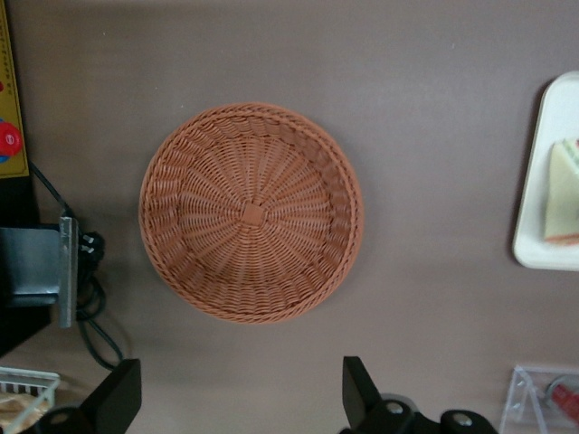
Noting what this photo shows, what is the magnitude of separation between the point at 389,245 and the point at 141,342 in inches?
16.42

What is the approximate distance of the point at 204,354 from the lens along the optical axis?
22.05 inches

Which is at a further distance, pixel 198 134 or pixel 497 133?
pixel 497 133

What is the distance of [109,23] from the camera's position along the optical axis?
0.463 metres

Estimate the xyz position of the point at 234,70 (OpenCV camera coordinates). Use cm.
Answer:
(-7.7, -20.3, 47.0)

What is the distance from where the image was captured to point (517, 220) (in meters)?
0.503

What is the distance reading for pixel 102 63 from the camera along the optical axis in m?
0.473

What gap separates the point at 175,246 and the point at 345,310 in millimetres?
269

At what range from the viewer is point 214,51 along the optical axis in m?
0.466

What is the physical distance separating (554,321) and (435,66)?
42.2 centimetres

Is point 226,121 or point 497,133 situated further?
point 497,133

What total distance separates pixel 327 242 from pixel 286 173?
0.112m

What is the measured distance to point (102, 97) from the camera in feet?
1.582

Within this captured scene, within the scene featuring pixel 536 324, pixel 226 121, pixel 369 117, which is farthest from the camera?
pixel 536 324

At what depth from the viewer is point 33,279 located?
1.546 feet

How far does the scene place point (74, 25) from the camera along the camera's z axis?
0.464 metres

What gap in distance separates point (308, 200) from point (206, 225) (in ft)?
0.493

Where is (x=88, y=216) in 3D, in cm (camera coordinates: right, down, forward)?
(-30.2, -0.7, 51.8)

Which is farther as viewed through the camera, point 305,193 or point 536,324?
point 536,324

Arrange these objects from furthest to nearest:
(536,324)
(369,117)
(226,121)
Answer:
(536,324)
(369,117)
(226,121)

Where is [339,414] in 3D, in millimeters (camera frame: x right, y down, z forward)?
(79, 319, 577)

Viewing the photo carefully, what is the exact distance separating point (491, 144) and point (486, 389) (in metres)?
0.387

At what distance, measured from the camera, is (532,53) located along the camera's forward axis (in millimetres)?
457
